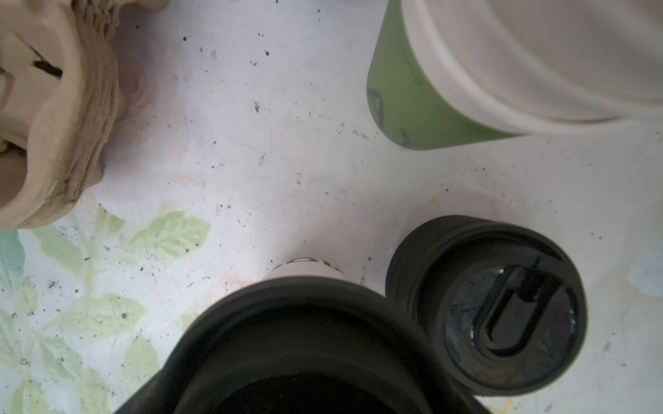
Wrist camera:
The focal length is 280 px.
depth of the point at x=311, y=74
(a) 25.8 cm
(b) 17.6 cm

(b) 17.6 cm

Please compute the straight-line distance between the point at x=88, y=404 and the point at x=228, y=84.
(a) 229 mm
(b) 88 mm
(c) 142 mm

(a) 229 mm

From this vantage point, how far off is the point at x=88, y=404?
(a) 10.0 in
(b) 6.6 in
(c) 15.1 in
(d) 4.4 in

(b) 6.6 in

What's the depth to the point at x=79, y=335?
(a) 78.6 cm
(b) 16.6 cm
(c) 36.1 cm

(b) 16.6 cm

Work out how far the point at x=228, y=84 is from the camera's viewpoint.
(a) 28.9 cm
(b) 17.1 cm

(b) 17.1 cm

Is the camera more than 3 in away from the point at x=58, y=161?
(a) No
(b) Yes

(b) Yes

